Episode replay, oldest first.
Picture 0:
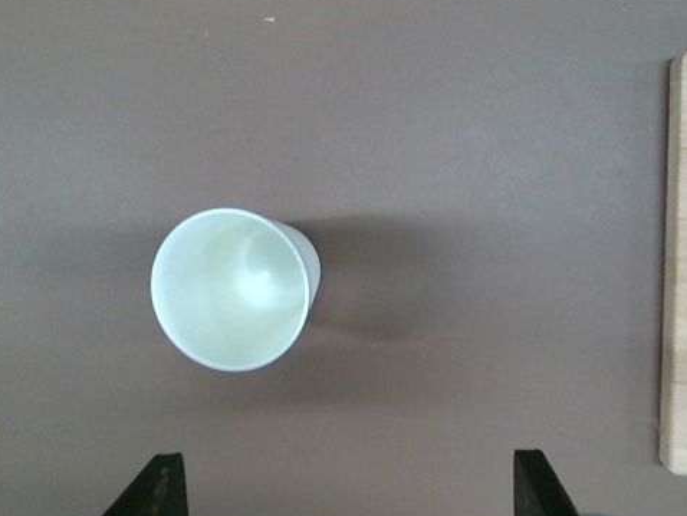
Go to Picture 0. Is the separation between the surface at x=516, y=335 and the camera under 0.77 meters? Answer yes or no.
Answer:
yes
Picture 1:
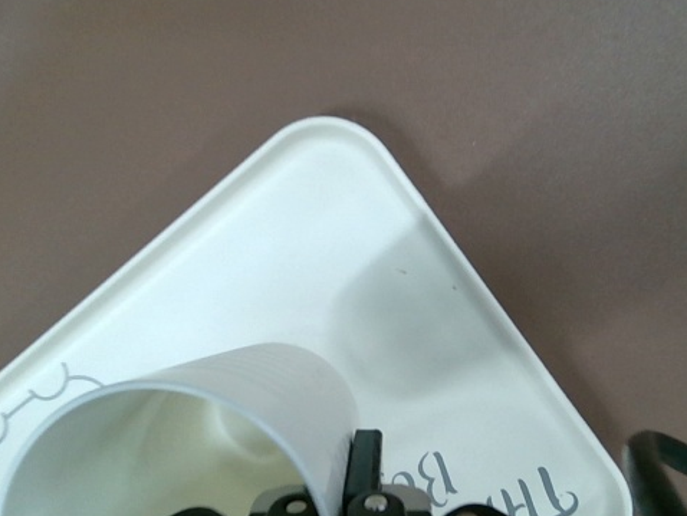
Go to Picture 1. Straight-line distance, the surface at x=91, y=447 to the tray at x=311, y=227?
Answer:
0.128 meters
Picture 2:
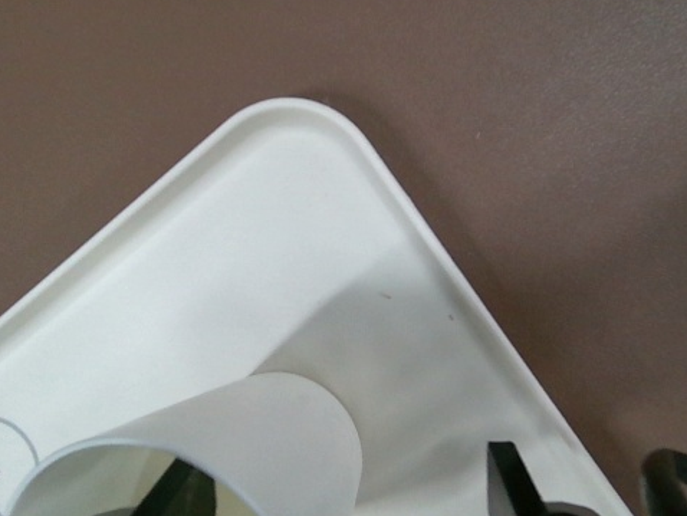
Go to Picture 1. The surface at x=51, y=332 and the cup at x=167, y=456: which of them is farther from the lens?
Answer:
the surface at x=51, y=332
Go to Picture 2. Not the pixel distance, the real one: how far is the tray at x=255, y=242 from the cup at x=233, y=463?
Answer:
0.087 meters
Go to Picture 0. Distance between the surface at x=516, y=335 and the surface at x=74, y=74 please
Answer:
0.309 meters
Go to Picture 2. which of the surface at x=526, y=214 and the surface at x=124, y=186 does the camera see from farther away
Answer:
the surface at x=124, y=186
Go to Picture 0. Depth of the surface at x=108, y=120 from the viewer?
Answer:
0.347 meters
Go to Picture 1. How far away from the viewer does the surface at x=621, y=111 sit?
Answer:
0.205 meters
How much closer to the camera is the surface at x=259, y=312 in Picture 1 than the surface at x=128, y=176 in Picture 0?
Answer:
0.094 meters
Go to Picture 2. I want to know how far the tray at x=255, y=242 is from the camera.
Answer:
0.196 meters
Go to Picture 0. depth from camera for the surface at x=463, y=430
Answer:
0.332 meters
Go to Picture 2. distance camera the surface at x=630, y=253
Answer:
0.166 meters
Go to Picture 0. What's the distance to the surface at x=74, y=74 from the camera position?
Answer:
0.347 meters
